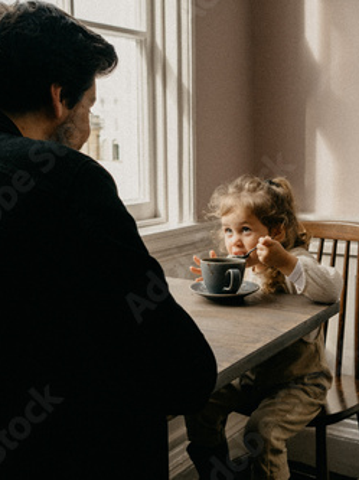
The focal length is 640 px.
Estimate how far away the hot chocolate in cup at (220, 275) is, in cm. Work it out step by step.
Edges: (200, 267), (245, 267)
Physical span ≈ 10.9 cm
Span in pixels = 245 - 200 = 45 px
Distance = focal length · physical span / span in pixels = 640 · 10.9 / 45 = 155.0 cm
